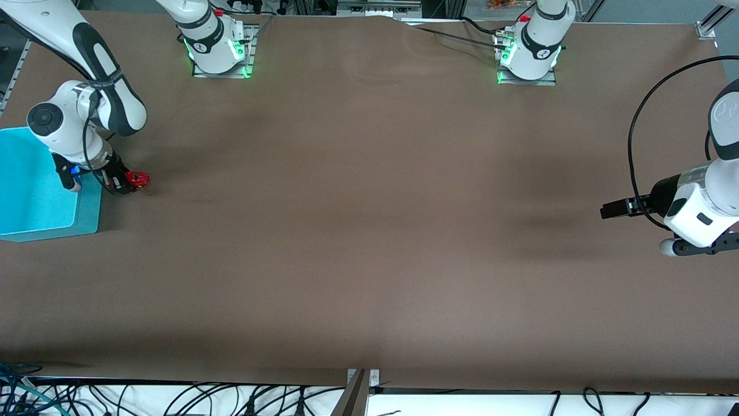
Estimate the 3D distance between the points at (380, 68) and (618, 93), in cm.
78.1
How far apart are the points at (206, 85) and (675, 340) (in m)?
1.564
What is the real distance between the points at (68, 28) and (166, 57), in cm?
60.8
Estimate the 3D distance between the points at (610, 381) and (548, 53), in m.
0.935
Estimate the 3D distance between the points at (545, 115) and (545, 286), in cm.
54.5
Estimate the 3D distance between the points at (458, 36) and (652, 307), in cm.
101.1
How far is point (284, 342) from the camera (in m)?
0.986
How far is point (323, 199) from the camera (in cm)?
111.4
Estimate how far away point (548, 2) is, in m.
0.986
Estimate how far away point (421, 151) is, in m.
1.162
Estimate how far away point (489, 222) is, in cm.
109.0
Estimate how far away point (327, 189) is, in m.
1.124
